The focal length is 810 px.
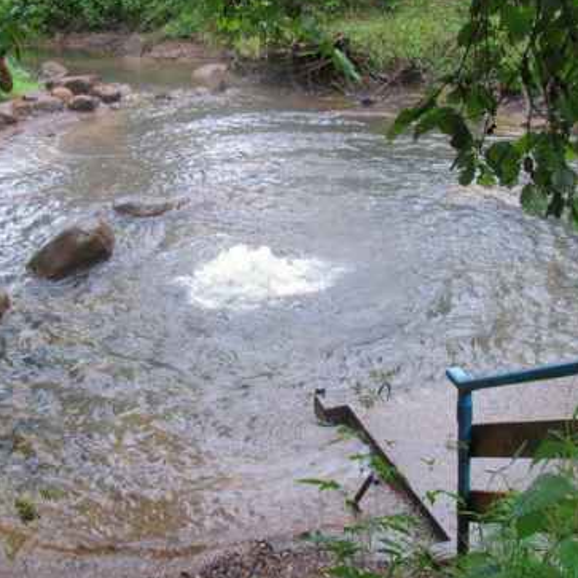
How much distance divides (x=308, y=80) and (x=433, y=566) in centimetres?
1484

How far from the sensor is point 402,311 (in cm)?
681

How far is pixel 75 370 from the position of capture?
5.84 metres

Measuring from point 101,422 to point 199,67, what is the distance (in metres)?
14.8

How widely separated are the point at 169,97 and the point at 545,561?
14.7 metres

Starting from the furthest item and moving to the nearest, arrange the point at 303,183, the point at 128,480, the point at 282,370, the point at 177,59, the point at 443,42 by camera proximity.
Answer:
the point at 177,59
the point at 443,42
the point at 303,183
the point at 282,370
the point at 128,480

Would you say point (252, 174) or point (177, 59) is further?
point (177, 59)

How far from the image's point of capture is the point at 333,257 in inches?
315

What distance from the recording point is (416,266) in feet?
25.1

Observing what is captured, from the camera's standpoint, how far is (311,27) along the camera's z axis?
2513mm

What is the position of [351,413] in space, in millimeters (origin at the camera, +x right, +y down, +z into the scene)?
(381, 771, 5099)

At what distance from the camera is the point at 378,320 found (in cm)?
666

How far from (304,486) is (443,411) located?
3.42 ft

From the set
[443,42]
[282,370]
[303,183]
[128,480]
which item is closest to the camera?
[128,480]

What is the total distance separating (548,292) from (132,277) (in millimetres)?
3669

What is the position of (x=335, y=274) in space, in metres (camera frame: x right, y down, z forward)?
(0.42, -0.14, 7.60)

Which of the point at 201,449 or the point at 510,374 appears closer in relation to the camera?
the point at 510,374

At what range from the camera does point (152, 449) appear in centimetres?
497

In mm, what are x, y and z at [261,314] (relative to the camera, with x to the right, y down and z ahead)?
(-233, 214, 6837)

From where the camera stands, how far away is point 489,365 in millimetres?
5869

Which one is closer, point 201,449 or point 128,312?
point 201,449

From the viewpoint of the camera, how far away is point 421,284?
23.9ft

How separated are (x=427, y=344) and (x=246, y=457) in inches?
76.2
